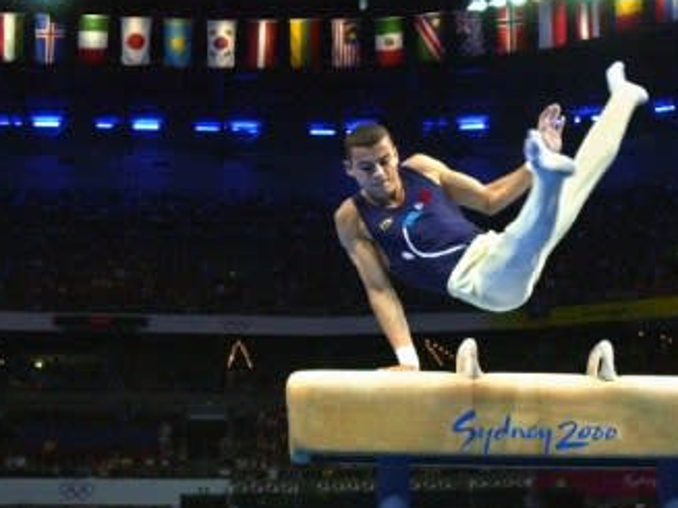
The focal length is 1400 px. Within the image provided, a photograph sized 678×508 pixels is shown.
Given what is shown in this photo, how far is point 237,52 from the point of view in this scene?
31.8 metres

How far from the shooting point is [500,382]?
19.9ft

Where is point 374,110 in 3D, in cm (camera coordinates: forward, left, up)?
(3618, -91, 369)

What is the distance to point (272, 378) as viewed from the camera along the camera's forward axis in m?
37.9

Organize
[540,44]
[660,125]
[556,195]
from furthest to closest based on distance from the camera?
1. [660,125]
2. [540,44]
3. [556,195]

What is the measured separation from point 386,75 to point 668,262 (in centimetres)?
876

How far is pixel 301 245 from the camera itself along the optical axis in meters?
38.9

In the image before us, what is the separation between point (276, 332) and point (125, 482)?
564cm

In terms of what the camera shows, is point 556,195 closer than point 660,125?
Yes

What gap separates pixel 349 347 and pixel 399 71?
8.09 meters

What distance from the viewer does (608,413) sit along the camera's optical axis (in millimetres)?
6146

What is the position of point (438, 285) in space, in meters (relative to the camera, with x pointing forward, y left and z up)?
(6.64, -0.47, -0.15)

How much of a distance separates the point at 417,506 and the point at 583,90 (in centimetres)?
1089

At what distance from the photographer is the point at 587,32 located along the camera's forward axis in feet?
96.1

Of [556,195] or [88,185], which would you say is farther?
[88,185]

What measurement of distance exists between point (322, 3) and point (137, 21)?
4452 mm

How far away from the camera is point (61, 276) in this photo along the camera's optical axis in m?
37.9

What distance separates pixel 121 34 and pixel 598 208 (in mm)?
13920

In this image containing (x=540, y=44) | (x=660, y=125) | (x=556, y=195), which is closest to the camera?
(x=556, y=195)

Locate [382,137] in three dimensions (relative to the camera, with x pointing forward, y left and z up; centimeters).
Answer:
(650, -20, 54)

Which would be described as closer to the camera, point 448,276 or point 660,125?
point 448,276

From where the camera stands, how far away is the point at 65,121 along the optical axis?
36911mm

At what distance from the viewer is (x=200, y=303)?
37590 millimetres
